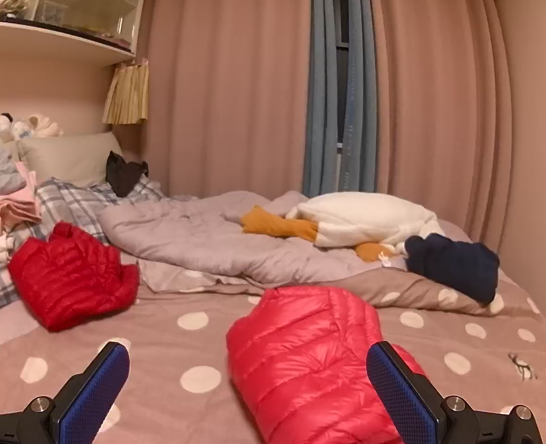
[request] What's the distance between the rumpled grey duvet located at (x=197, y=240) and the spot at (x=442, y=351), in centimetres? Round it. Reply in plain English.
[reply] The estimated distance from the spot at (x=442, y=351) to the rumpled grey duvet located at (x=197, y=240) is 75 centimetres.
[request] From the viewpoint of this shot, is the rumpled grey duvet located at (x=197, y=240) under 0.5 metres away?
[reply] no
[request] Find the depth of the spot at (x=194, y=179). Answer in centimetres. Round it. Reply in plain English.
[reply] The distance between the lens and the spot at (x=194, y=179) is 155 centimetres.
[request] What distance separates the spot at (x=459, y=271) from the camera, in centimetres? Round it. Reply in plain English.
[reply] The estimated depth of the spot at (x=459, y=271) from the camera is 63 centimetres.
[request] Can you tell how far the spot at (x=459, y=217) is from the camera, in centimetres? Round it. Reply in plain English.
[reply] Looking through the camera, the spot at (x=459, y=217) is about 128 centimetres away.
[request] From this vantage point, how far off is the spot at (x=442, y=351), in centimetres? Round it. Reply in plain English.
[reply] The z-distance from the camera to the spot at (x=442, y=351) is 47 centimetres.
